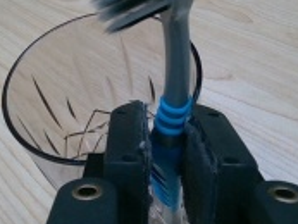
Give the depth of the surface at x=143, y=171 relative to the camera.
Answer:
7.9 cm
how far is the surface at x=186, y=166 from the tumbler near x=71, y=111 in real life
Answer:
11.2 cm
Along the viewing direction, how far away is the surface at x=238, y=145?
Answer:
8.4 cm
What is the distance between the camera and the toothbrush near x=169, y=123?
Answer:
9.6 cm
At what distance from the camera does the tumbler near x=71, y=111 appear?
Answer:
19.6 cm
Is the surface at x=293, y=57 farther from the camera than the surface at x=119, y=50?
Answer:
yes
distance from camera to the surface at x=186, y=166?
Answer:
9.7 cm
Between the surface at x=119, y=95 and the surface at x=50, y=47, which is nearer the lens?
Answer:
the surface at x=50, y=47
